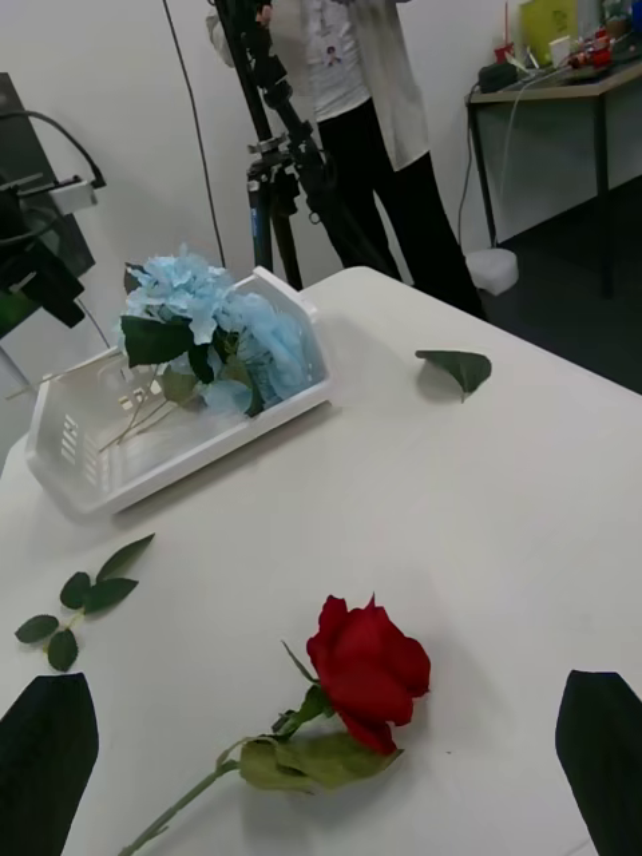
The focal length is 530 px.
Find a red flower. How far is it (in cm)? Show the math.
Position in the image: (367, 670)
Opposite edges: (319, 621), (411, 715)
Span in pixels = sqrt((411 - 319)^2 + (715 - 621)^2) = 132 px
Real span: about 7.6 cm
Distance from the camera = focal length * real span / span in pixels = 530 * 7.6 / 132 = 30.5 cm
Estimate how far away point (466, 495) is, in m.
0.47
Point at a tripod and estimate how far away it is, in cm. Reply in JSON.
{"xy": [273, 191], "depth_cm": 109.3}
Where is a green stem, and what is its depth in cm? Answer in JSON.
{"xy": [159, 824], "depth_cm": 33.3}
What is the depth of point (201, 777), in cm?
35.3
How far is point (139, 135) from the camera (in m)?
1.97
